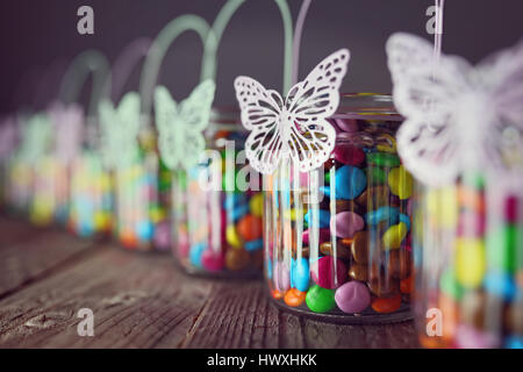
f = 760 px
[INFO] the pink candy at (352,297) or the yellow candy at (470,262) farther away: pink candy
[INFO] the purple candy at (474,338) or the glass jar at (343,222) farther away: glass jar
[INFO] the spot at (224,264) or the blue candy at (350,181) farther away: spot at (224,264)
